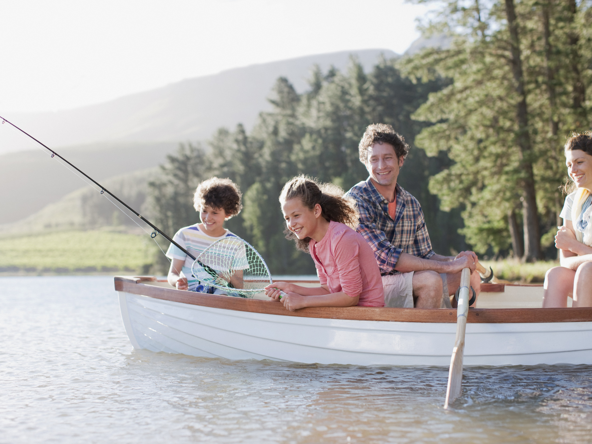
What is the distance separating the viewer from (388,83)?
38.6 meters

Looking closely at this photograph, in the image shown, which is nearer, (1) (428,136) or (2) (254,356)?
(2) (254,356)

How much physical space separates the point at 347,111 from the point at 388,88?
3617mm

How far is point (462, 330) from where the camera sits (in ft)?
11.0

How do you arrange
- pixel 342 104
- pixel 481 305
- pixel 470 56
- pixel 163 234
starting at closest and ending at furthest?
pixel 163 234 → pixel 481 305 → pixel 470 56 → pixel 342 104

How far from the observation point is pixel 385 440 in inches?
100

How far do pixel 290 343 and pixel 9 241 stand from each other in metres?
57.8

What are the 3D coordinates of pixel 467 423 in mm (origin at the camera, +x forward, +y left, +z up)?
(2749, -839, -988)

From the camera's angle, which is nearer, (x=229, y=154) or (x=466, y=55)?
(x=466, y=55)

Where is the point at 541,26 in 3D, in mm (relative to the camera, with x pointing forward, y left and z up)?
(15494, -6774, 5387)

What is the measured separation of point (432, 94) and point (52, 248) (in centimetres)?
4588

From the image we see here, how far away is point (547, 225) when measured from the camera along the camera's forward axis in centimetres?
2029

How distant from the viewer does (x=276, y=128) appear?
148ft

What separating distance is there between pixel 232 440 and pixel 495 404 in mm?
1469

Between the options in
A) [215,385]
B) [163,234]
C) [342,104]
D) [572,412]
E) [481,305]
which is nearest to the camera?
[572,412]

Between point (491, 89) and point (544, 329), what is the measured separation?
12.7 metres

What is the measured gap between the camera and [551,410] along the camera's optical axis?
2985 millimetres

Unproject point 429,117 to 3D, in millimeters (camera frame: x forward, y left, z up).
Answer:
(15812, -3768, 2943)

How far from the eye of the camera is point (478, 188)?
1630 centimetres

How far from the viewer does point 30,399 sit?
11.5ft

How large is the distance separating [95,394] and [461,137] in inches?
555

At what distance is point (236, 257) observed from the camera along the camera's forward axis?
440 centimetres

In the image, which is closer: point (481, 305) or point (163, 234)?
point (163, 234)
